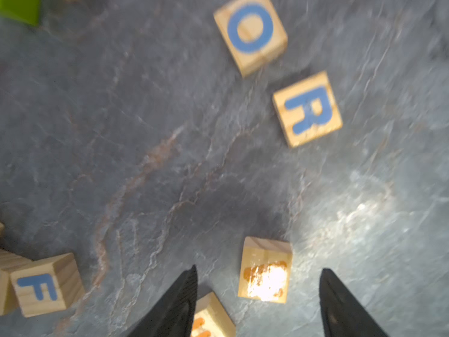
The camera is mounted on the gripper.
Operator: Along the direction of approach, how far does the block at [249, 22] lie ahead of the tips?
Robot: Moving straight along its axis, the tool tip reaches the level of the block at [249, 22] after 6.6 cm.
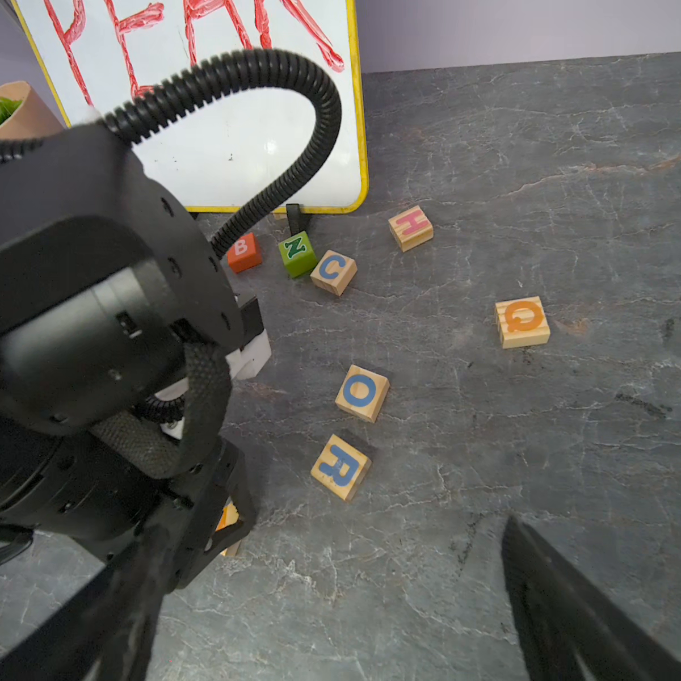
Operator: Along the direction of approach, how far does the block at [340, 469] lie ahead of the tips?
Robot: Moving straight along its axis, the tool tip reaches the level of the block at [340, 469] after 12.7 cm.
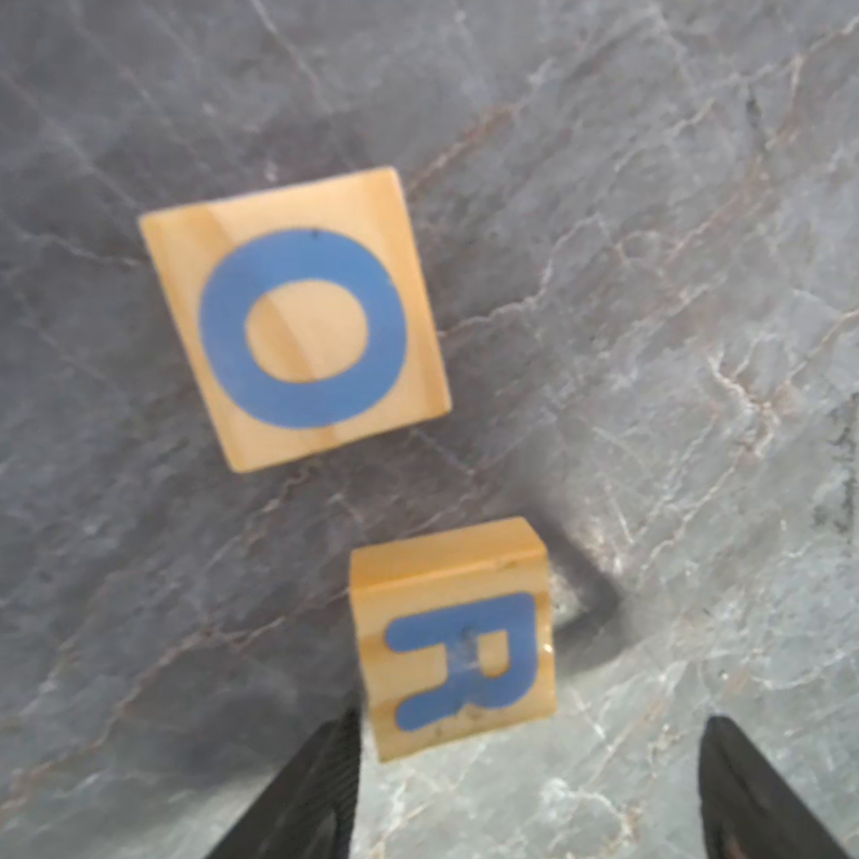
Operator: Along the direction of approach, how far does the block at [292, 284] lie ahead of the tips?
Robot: Moving straight along its axis, the tool tip reaches the level of the block at [292, 284] after 0.6 cm.
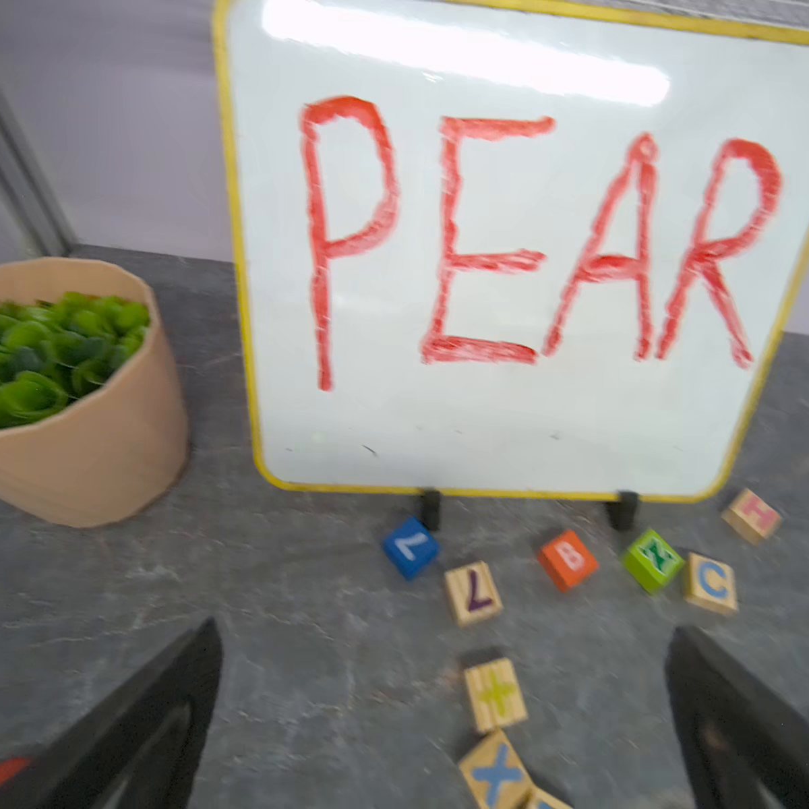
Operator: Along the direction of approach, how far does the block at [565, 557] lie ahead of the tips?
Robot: Moving straight along its axis, the tool tip reaches the level of the block at [565, 557] after 17.9 cm.
